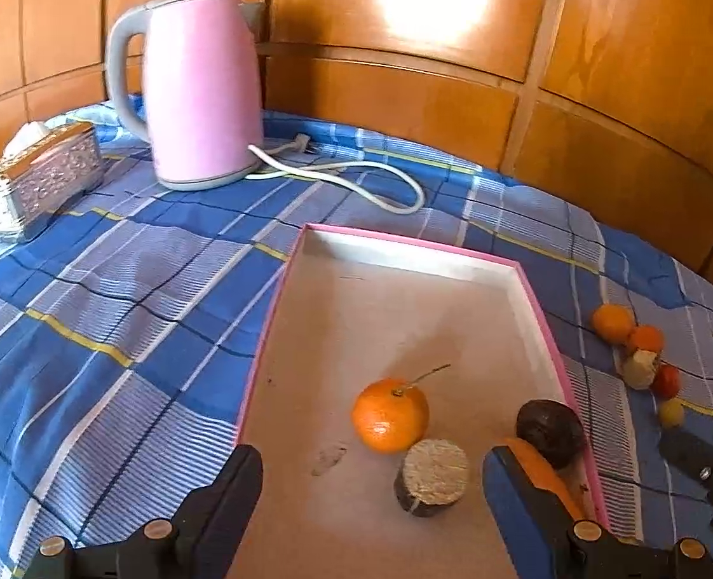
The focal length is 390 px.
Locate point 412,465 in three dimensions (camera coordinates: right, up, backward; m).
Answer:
(0.025, -0.080, -0.165)

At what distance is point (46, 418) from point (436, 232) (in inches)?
14.76

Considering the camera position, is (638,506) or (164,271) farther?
(164,271)

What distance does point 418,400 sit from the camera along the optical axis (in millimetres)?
189

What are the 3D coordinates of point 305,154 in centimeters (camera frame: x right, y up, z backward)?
(-7.4, 19.7, -54.0)

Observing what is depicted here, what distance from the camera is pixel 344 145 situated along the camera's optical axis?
550mm

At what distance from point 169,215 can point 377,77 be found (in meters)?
0.33

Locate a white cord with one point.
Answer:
(380, 203)

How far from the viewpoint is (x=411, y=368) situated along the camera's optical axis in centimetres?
24.8

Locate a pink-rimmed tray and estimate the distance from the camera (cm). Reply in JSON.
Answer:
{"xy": [533, 311], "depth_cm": 27.6}

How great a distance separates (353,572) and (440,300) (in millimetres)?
213

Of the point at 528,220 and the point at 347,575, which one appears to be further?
the point at 528,220

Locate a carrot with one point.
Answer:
(544, 476)

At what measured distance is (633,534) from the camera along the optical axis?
0.522 feet

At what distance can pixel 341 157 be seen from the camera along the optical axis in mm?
546

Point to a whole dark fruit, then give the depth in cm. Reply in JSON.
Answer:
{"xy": [552, 431], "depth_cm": 18.5}

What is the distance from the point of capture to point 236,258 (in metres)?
0.32

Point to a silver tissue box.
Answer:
(40, 177)

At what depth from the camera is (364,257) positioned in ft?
1.08

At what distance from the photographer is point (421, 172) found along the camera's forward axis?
52.6cm

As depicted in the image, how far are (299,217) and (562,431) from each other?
0.999ft

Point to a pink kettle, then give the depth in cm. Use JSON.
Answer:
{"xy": [199, 94], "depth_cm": 36.7}
